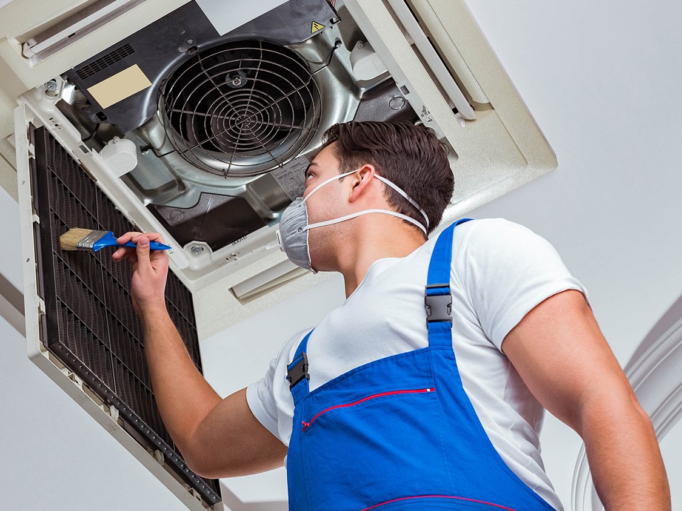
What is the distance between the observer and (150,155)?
7.33 feet

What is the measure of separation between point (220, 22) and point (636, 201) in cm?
124

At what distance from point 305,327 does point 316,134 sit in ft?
2.14

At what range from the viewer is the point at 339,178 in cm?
182

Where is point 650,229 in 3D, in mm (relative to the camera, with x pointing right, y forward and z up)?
(870, 2427, 72)

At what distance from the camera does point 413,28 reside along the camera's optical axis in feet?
6.80

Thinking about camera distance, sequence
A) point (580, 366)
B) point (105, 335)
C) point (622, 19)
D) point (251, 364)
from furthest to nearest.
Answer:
point (251, 364)
point (622, 19)
point (105, 335)
point (580, 366)

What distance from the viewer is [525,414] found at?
1.41m

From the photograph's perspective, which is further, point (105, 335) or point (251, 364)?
point (251, 364)

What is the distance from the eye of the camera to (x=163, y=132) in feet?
7.20

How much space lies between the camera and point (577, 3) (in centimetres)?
220

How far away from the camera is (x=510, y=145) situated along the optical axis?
2.31 m

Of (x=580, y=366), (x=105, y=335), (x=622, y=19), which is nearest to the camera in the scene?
(x=580, y=366)

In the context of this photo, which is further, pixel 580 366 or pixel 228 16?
pixel 228 16

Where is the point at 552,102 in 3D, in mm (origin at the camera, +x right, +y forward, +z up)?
(567, 2314, 412)

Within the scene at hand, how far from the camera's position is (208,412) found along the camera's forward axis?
1.90 meters

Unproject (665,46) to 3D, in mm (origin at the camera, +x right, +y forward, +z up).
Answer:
(849, 2263, 547)

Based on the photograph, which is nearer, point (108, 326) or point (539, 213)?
point (108, 326)

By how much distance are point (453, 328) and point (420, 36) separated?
3.14 feet

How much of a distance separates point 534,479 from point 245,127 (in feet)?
4.06

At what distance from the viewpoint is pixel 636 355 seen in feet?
8.28

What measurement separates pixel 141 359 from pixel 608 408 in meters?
1.18

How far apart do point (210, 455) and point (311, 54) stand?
980mm
